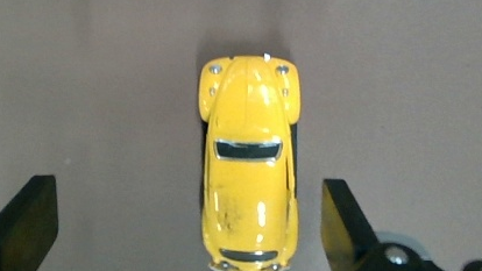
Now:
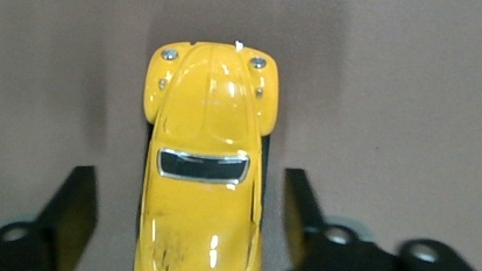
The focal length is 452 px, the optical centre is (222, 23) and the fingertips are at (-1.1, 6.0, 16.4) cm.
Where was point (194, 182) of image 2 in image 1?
[242, 162]
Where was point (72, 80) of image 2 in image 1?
[140, 92]
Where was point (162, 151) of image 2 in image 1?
[217, 141]
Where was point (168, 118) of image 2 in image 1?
[219, 116]
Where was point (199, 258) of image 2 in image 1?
[251, 217]
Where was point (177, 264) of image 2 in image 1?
[236, 222]
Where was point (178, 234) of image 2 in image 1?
[234, 200]
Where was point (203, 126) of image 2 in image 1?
[245, 120]
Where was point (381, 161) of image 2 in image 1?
[386, 137]
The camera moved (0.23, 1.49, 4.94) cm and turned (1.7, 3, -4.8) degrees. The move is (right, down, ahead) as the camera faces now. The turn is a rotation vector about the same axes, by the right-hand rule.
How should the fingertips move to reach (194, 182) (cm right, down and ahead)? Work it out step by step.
Same point in image 1: (242, 162)
Lens distortion: small
Without the rotation = (242, 162) rotated by (-1.7, -3, 4.8) degrees = (206, 177)
Shift in x = 206 - 194 = 12 px
Pixels from centre = 206 - 222 = -16 px
Depth = (focal length · move right - pixels from centre · move ahead) / shift = (452 · 0.23 - (-16) · 4.94) / 12 = (103.96 - (-79.04)) / 12 = 183 / 12 = 15.2 cm
Right of the camera = (x - centre x) · depth / focal length = (194 - 222) · 15.2 / 452 = -0.9 cm
Down from the camera = (y - centre y) · depth / focal length = (182 - 23) · 15.2 / 452 = 5.3 cm
Offset = (right, down, depth) - fingertips = (-0.9, 5.3, 15.2) - (-1.1, 6.0, 16.4) = (0.2, -0.7, -1.2) cm
Would closing now pinch that exact spot? yes
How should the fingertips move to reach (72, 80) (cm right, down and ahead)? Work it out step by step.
Same point in image 1: (140, 92)
Lens distortion: small
Without the rotation = (140, 92) rotated by (-1.7, -3, 4.8) degrees = (109, 98)
Shift in x = 109 - 72 = 37 px
Pixels from centre = 109 - 222 = -113 px
Depth = (focal length · move right - pixels from centre · move ahead) / shift = (452 · 0.23 - (-113) · 4.94) / 37 = (103.96 - (-558.22)) / 37 = 662.18 / 37 = 17.9 cm
Right of the camera = (x - centre x) · depth / focal length = (72 - 222) · 17.9 / 452 = -5.9 cm
Down from the camera = (y - centre y) · depth / focal length = (80 - 23) · 17.9 / 452 = 2.3 cm
Offset = (right, down, depth) - fingertips = (-5.9, 2.3, 17.9) - (-1.1, 6.0, 16.4) = (-4.8, -3.7, 1.5) cm
Would closing now pinch that exact spot? no
